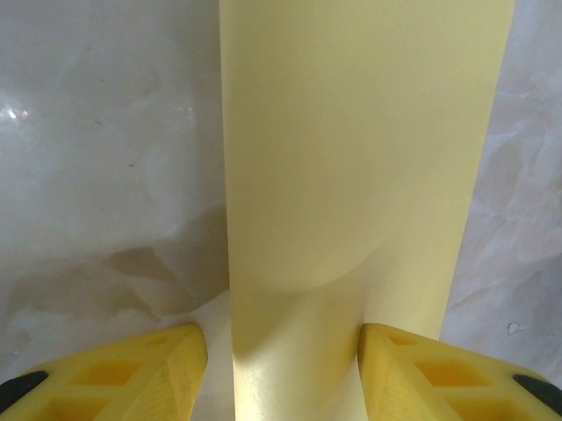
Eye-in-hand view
**Test item: indicate whether the yellow paper at (x=357, y=101) is located left or right of the gripper.**
right

**What's the approach-axis offset to the yellow paper at (x=357, y=101) from the fingertips (centimeters)?**
1.6

**wrist cam says up or down from the gripper axis for the yellow paper at (x=357, y=101)?**
up

